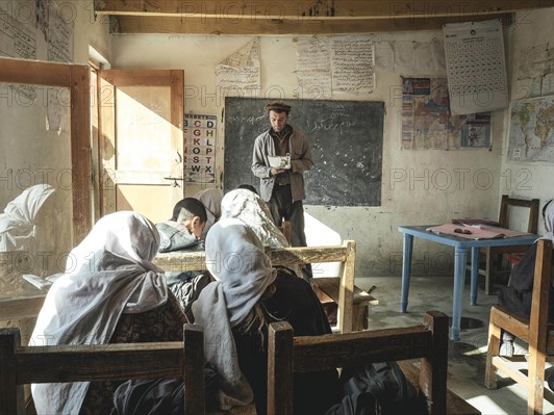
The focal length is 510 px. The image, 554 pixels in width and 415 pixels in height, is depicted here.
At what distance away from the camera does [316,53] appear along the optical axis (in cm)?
538

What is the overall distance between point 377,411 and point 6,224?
1.81 metres

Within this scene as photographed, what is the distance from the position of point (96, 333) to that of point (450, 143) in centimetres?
497

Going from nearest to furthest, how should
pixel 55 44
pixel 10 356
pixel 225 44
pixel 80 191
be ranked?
pixel 10 356 → pixel 80 191 → pixel 55 44 → pixel 225 44

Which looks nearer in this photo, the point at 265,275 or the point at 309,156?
the point at 265,275

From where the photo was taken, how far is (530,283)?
8.57 feet

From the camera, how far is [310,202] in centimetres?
552

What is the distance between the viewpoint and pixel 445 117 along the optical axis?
5.54m

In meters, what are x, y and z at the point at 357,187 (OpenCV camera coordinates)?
(0.88, -0.22, 5.53)

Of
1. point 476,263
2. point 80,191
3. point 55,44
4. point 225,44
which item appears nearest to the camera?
point 80,191

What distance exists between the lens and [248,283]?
5.17ft

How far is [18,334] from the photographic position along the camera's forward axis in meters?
1.02

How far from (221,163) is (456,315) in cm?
292

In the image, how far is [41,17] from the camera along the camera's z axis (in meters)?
3.03

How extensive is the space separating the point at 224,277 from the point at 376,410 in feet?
2.14

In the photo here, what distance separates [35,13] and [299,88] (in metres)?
2.96

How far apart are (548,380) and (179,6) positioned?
3.89 m

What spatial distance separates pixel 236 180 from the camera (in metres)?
5.45

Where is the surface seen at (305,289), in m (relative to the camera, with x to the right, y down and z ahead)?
(0.10, 0.29, 1.77)

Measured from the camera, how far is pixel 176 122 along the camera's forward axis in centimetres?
492

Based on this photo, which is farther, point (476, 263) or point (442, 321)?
point (476, 263)

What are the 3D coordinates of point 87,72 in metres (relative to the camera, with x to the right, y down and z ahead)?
(-0.88, -0.63, 2.37)
